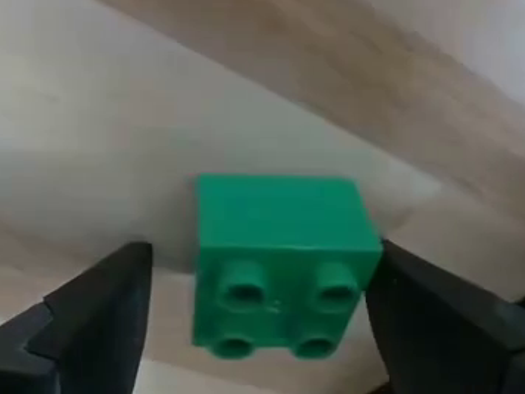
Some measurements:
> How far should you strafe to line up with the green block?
right 3 mm
